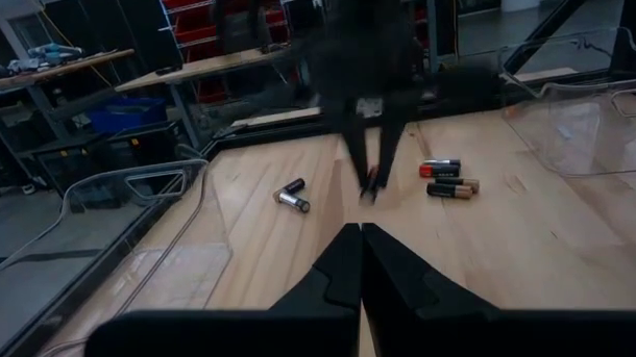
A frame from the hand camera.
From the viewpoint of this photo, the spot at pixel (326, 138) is 0.63 metres away.
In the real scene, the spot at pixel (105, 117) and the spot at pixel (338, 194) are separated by 3.17 metres, point to point.
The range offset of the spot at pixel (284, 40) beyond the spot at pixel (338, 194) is 2.75 metres.
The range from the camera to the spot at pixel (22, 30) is 3.78 metres.
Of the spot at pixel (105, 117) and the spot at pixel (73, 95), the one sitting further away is the spot at pixel (73, 95).
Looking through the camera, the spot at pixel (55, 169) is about 2.53 metres away.
